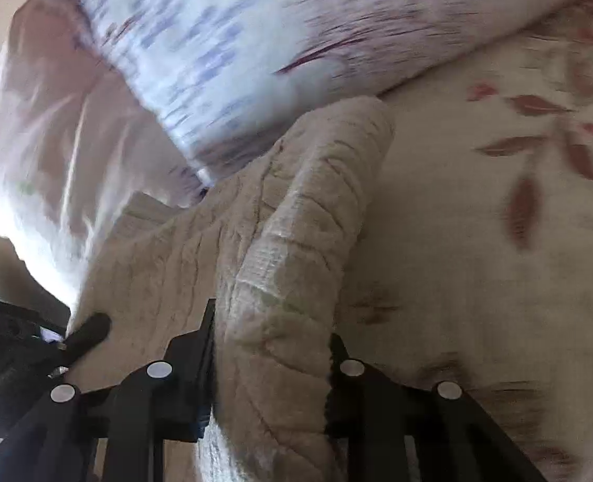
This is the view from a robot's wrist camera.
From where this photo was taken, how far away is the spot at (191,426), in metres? It's 0.068 m away.
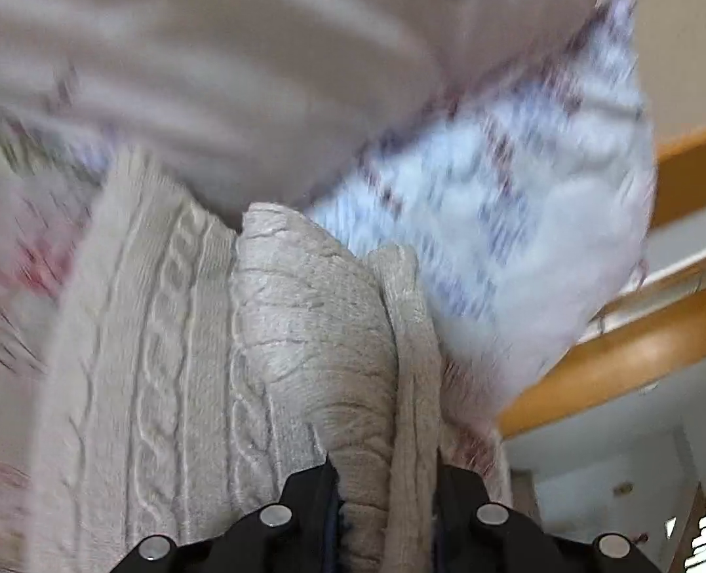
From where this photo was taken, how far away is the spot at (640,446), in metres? It's 3.323 m away.
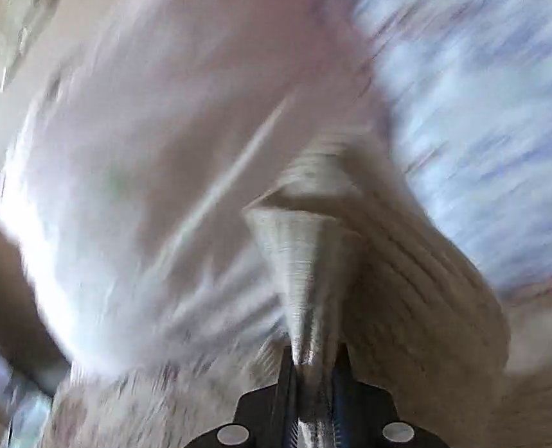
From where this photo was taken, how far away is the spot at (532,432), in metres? It's 0.151 m away.
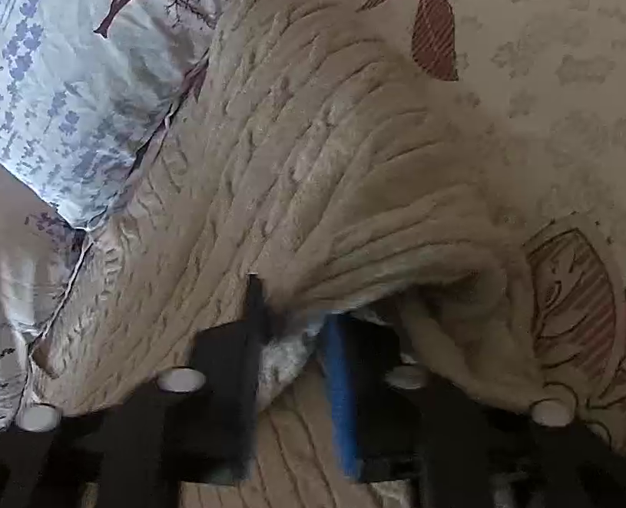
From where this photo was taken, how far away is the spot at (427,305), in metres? It's 0.103 m away.
